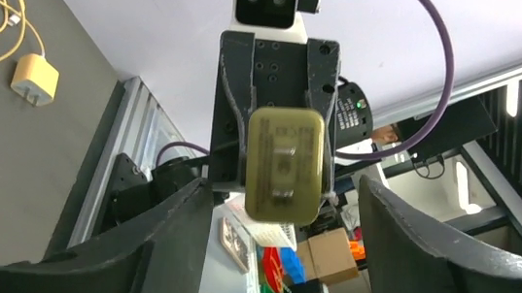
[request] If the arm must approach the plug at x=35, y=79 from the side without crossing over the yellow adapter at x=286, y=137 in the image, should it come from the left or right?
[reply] left
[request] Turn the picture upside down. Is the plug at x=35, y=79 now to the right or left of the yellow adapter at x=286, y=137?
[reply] right
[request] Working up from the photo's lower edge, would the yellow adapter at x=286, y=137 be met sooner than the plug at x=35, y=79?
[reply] yes
